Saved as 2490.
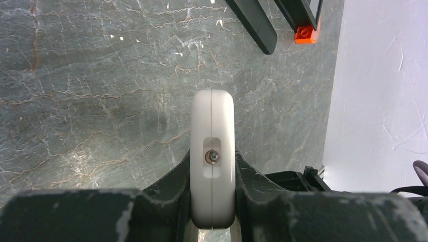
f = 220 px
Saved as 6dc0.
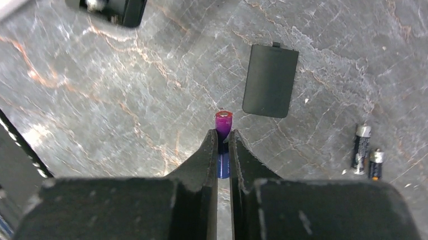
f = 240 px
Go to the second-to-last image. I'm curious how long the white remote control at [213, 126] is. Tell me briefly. Probably 0.054 metres.
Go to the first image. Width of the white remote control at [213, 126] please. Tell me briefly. About 0.017 metres across.
